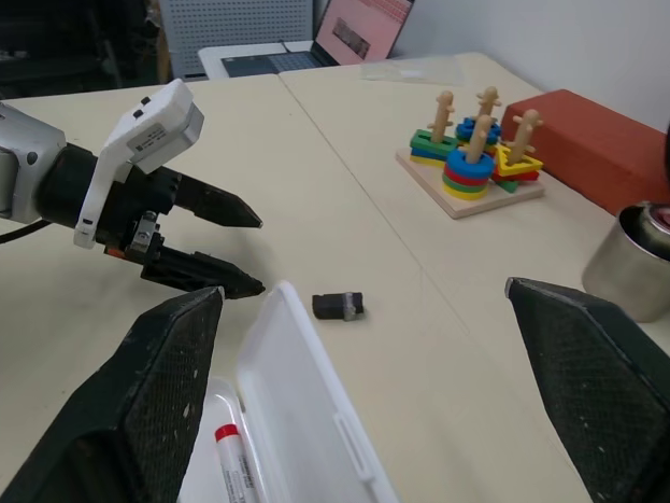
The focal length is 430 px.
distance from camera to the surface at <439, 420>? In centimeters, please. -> The depth is 27.8 centimeters.
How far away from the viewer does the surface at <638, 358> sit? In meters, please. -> Approximately 0.065 meters.
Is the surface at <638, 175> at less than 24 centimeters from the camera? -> no
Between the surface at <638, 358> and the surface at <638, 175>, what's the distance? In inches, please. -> They're about 18.1 inches apart.
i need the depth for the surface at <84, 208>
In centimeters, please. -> It's roughly 22.9 centimeters from the lens.
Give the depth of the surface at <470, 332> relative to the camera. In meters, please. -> Looks like 0.334 meters.
